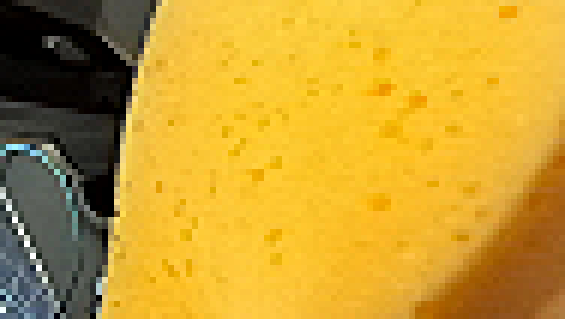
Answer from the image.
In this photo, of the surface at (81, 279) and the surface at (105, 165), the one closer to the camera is the surface at (105, 165).
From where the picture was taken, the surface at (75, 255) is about five hundred two millimetres away.
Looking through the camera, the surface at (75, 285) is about five hundred one millimetres away.
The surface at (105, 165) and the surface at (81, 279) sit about one hundred sixty-nine millimetres from each other.
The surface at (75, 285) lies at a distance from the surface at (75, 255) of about thirty millimetres.
